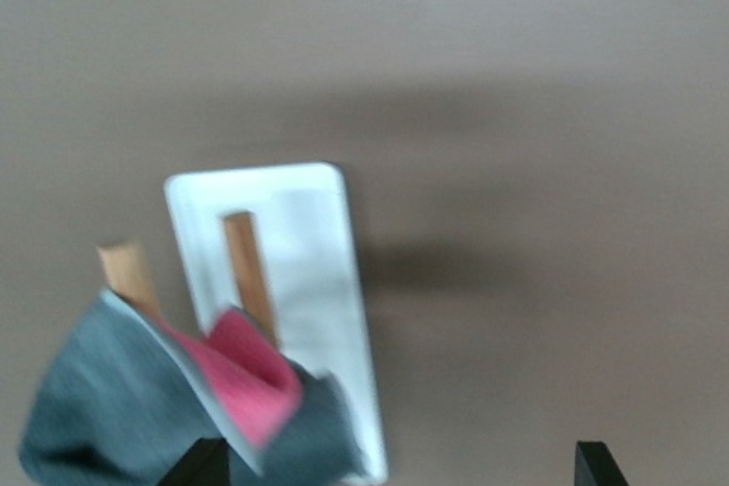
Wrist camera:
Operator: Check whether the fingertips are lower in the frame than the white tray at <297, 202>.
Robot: Yes
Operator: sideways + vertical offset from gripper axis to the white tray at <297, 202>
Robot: 3.1 in left / 2.4 in up
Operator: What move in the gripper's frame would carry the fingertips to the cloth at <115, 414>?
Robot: 5.2 in left / 1.0 in down / 3.5 in forward
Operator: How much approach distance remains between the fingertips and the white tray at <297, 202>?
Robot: Roughly 8.0 in
